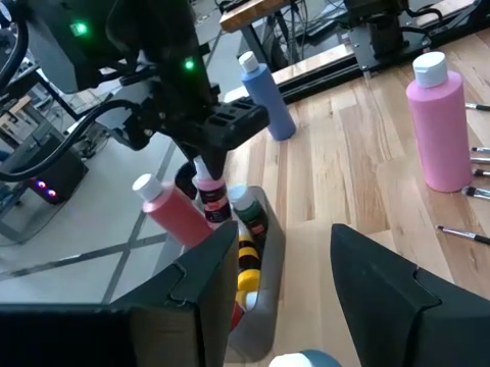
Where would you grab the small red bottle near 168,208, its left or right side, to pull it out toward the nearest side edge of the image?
left

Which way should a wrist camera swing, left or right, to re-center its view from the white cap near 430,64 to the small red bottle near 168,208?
left

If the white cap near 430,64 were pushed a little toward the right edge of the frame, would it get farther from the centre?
yes

